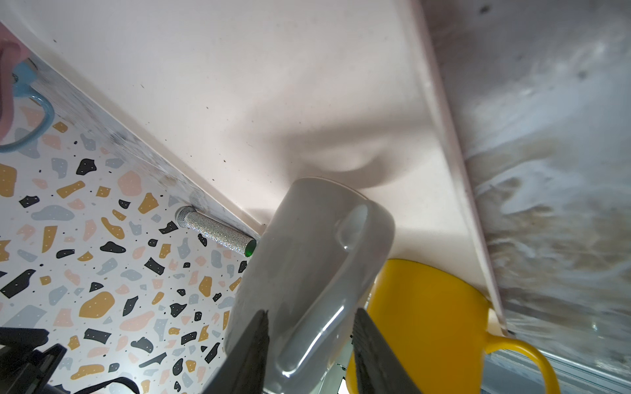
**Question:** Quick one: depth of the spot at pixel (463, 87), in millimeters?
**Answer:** Depth: 64 mm.

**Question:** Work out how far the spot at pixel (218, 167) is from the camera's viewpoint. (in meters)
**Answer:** The depth is 0.215 m.

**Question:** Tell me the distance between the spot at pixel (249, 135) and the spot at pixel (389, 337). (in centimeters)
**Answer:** About 15.4 cm apart.

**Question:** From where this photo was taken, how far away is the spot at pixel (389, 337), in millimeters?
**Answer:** Estimated at 148 mm.

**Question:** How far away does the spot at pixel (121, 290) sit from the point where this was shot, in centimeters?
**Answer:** Somewhere near 58.9 cm.

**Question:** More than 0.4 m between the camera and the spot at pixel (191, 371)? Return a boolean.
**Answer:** true

